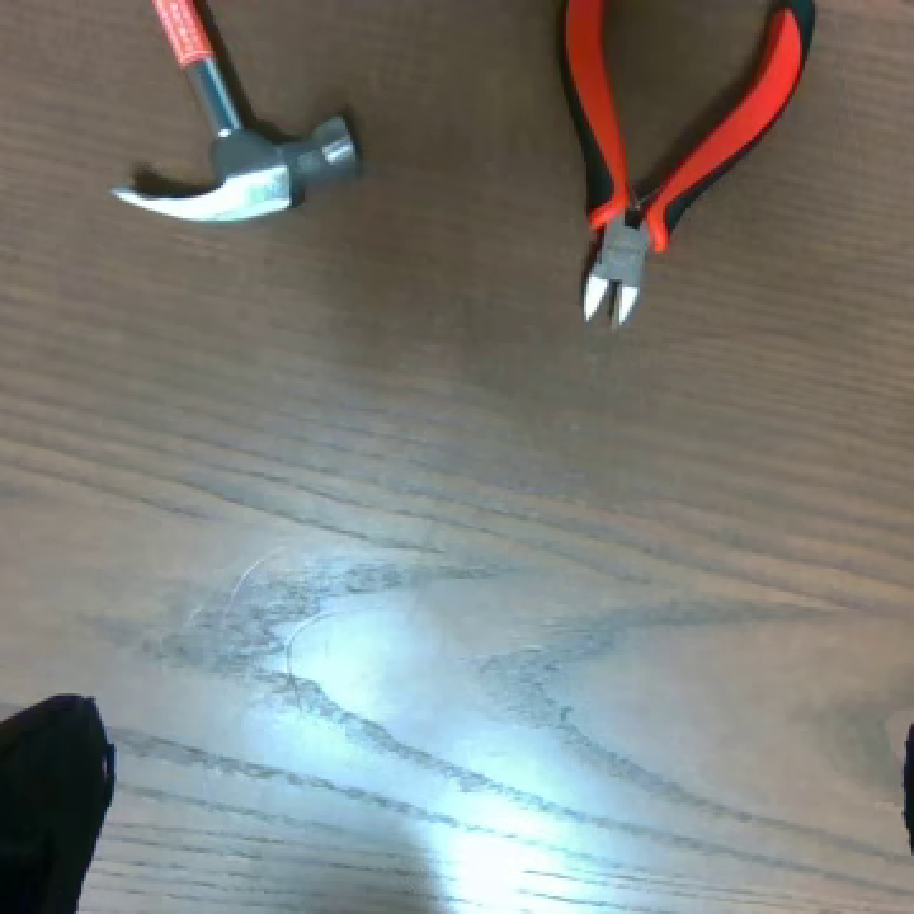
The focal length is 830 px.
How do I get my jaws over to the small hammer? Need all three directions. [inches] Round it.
left: 3 / up: 2 / forward: 6

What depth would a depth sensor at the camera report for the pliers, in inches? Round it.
9

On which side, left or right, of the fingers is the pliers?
right

